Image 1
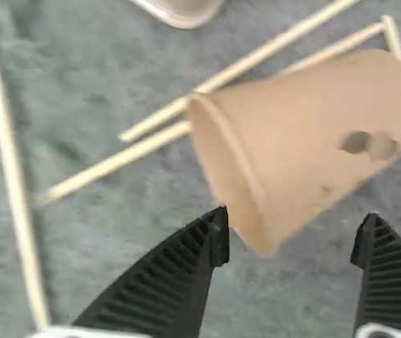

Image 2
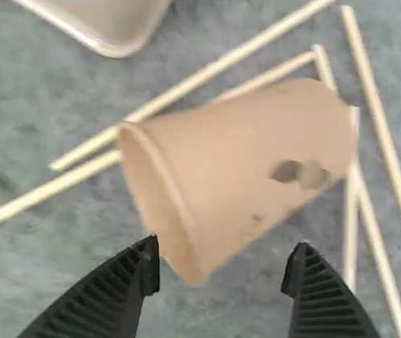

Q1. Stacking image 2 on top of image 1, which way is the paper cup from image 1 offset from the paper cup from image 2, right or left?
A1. Right.

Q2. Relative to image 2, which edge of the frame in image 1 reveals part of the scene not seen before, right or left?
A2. Left.

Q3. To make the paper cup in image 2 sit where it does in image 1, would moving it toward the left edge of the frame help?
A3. No.

